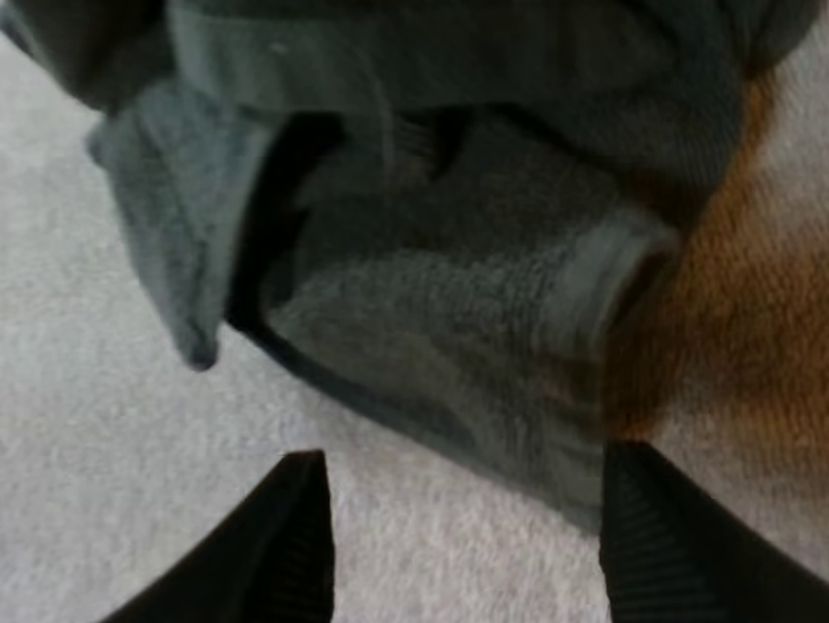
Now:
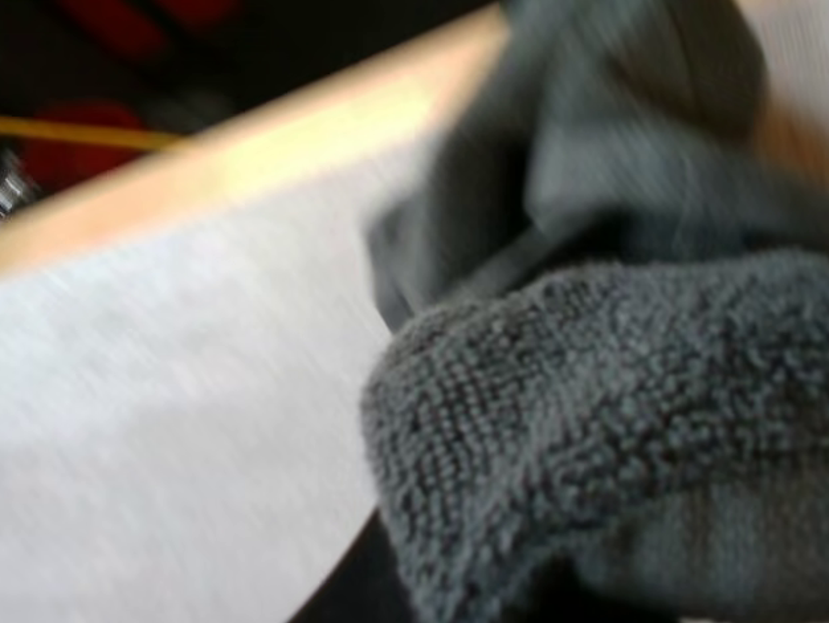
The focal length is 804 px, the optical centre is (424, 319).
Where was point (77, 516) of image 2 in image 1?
out of view
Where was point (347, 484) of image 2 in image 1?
[15, 265]
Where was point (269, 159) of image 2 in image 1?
out of view
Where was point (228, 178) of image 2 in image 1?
out of view
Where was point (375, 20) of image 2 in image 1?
out of view
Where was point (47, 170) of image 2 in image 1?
out of view
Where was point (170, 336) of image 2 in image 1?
out of view
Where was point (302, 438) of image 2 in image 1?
out of view
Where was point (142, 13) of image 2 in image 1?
out of view
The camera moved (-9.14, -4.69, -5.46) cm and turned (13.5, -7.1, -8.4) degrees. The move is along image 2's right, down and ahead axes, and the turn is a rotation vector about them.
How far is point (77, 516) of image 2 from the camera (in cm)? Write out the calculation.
Match in image 1: out of view, so can't triangulate
Estimated depth ≈ 53.4 cm
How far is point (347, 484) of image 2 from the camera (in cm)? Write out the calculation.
Match in image 1: (15, 265)
Lens distortion: small
With the camera's turn undone = (15, 265) rotated by (-13.5, 7.1, 8.4) degrees = (130, 403)
Parallax in x = 130 − 347 = -217 px
Pixels from centre = 130 − 424 = -294 px
Depth = (focal length × move right − pixels from centre × move ahead) / parallax = (804 × (-9.14) − (-294) × (-5.46)) / (-217) = (-7348.56 − 1605.24) / (-217) = -8953.8 / (-217) = 41.3 cm
